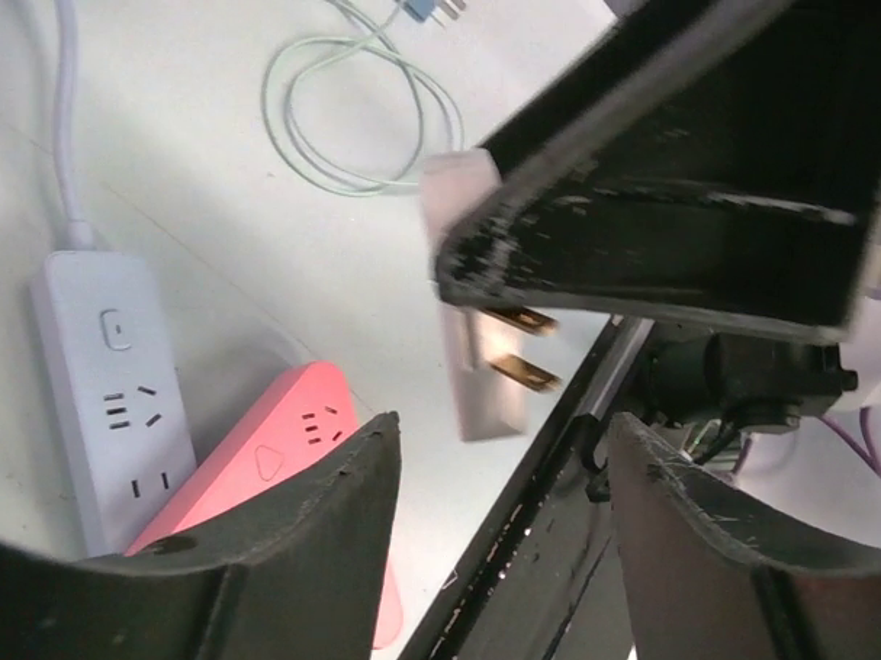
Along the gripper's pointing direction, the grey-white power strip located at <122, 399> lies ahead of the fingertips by 7.8 cm.
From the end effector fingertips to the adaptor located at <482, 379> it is 1.6 cm.
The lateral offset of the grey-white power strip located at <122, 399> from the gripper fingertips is 16.9 cm to the left.
